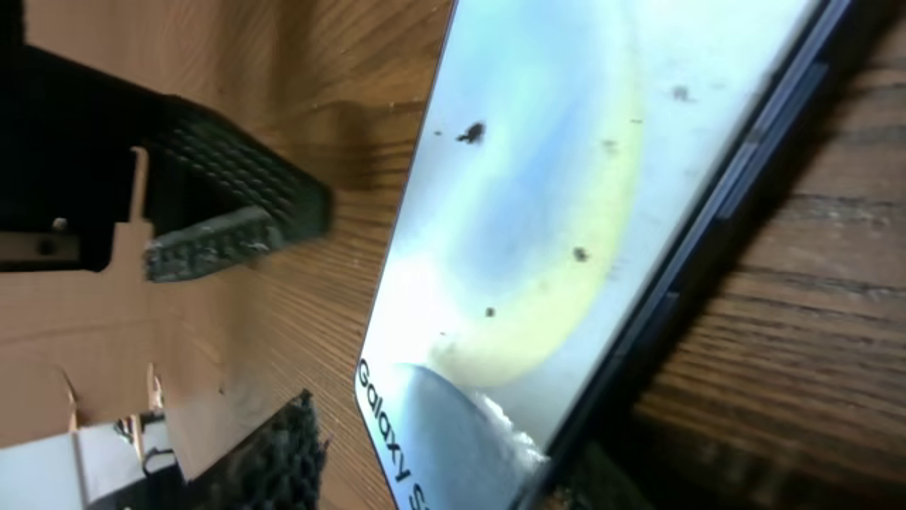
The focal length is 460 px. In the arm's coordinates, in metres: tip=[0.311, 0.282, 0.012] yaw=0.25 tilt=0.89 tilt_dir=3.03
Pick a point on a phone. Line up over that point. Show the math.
Phone: pixel (620, 108)
Where the gripper would land: (479, 408)
Error right in the picture: about 0.027 m
Error up in the picture: about 0.061 m
Picture right, in the arm's axes = (cos(yaw), sin(yaw)) = (cos(0.25), sin(0.25)) = (0.969, 0.247)
Picture up, in the arm's axes = (-sin(yaw), cos(yaw)) = (-0.247, 0.969)
Move = error right * picture right + error up * picture up = 0.027 * (0.969, 0.247) + 0.061 * (-0.247, 0.969) = (0.011, 0.066) m
Target = tip + move = (0.311, 0.282) + (0.011, 0.066) = (0.322, 0.348) m
Distance to move = sqrt(0.011^2 + 0.066^2) = 0.067 m
Lined up to begin with (within 0.02 m)? 0.067 >= 0.02, so no
